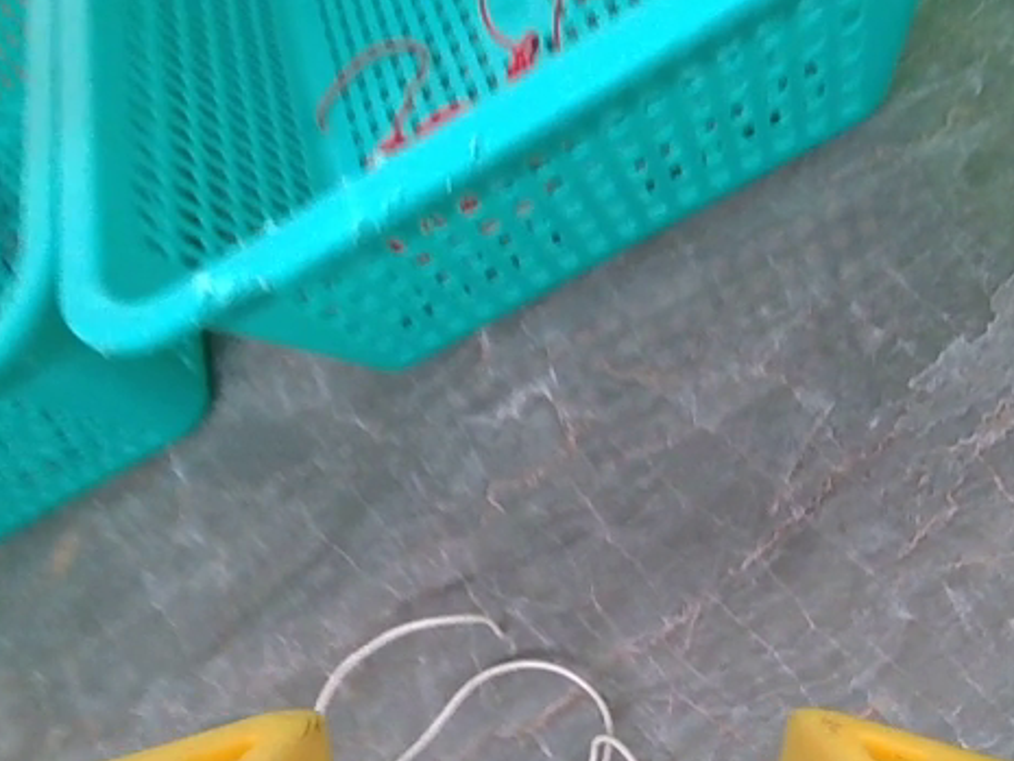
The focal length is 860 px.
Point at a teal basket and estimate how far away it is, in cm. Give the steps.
Position in the image: (384, 288)
Edges: (62, 140), (823, 140)
Span in pixels = 823 - 62 = 761 px
True span: about 22.8 cm
Distance from the camera = focal length * true span / span in pixels = 860 * 22.8 / 761 = 25.8 cm
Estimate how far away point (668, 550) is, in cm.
24.2
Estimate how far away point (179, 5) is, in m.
0.34
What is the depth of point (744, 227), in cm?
27.3
